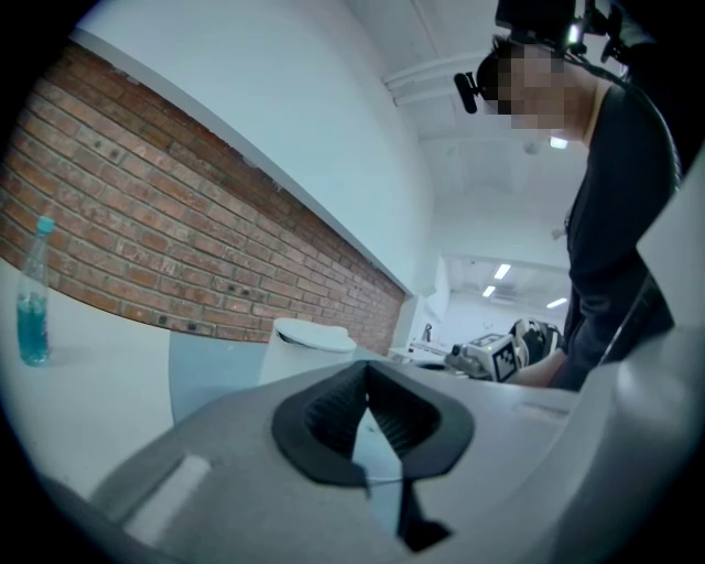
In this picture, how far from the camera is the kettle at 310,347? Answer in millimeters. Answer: 201
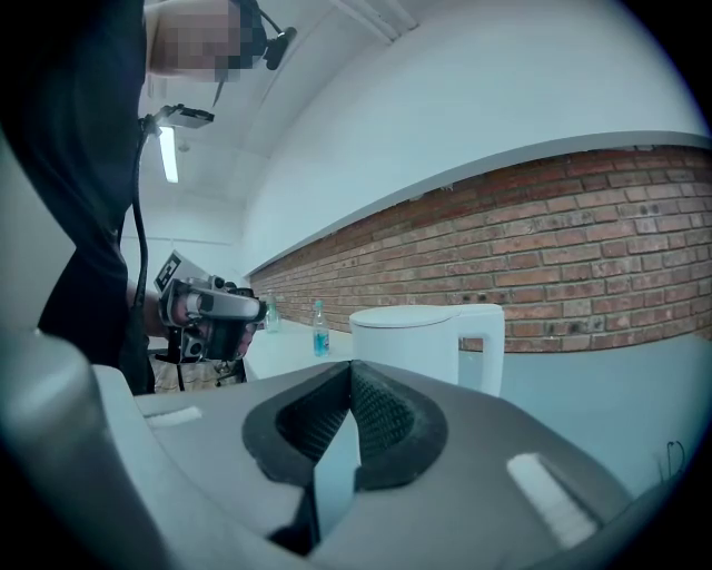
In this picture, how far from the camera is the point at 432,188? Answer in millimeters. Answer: 610
